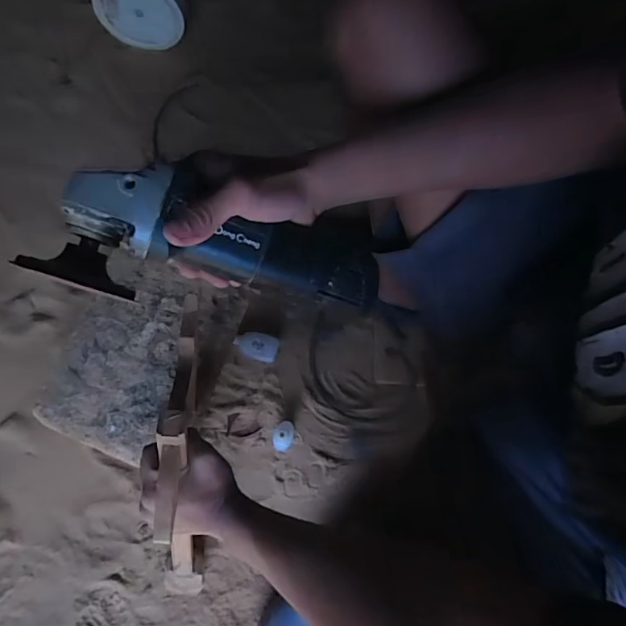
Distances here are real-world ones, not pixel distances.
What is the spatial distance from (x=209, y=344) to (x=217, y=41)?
72.5cm

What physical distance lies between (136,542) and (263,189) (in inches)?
23.50

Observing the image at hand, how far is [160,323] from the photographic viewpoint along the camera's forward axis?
0.633 meters

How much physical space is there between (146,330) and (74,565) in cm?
36.8

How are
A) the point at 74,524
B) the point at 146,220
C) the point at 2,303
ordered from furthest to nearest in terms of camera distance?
the point at 2,303
the point at 74,524
the point at 146,220

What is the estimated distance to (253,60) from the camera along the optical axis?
3.240 ft

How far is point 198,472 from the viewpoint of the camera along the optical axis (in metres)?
0.454

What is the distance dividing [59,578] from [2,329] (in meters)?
0.403

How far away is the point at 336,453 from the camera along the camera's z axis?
2.447ft

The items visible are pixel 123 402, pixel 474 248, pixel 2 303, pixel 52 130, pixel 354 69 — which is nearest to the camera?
pixel 354 69

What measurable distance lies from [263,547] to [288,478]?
34.4 cm

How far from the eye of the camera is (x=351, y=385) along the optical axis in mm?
793

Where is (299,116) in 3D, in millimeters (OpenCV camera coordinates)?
(-32, -389, 947)

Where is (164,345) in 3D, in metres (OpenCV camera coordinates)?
(-0.201, 0.043, 0.622)

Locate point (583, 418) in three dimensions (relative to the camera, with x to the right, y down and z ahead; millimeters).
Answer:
(173, 69, 336)

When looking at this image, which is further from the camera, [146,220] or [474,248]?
[474,248]

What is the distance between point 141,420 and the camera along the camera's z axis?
59.1 centimetres

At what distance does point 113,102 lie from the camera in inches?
35.58

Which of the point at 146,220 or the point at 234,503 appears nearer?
the point at 146,220

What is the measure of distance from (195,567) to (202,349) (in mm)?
296

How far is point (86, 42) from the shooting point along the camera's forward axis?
3.132 feet

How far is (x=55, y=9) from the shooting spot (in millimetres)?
1018
